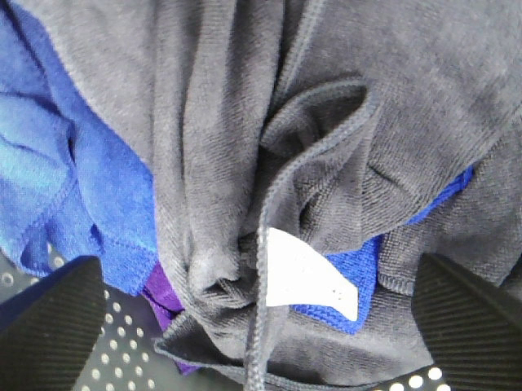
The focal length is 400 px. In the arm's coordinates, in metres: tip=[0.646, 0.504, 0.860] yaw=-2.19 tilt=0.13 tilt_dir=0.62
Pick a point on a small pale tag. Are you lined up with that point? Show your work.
Small pale tag: pixel (303, 277)
Where the gripper would land: (264, 255)
Gap right in the image ≈ 0.014 m
Gap up in the image ≈ -0.007 m
Image right, in the arm's axes = (cos(yaw), sin(yaw)) = (cos(-2.19), sin(-2.19)) = (-0.580, -0.814)
Image up, in the arm's axes = (-sin(yaw), cos(yaw)) = (0.814, -0.580)
Move = gap right × image right + gap up × image up = 0.014 × (-0.580, -0.814) + (-0.007) × (0.814, -0.580) = (-0.014, -0.007) m
New position = tip + move = (0.646, 0.504) + (-0.014, -0.007) = (0.632, 0.497) m
Distance to move = √((-0.014)² + (-0.007)²) = 0.016 m
Lined up (within 0.02 m)? 0.016 < 0.02, so yes
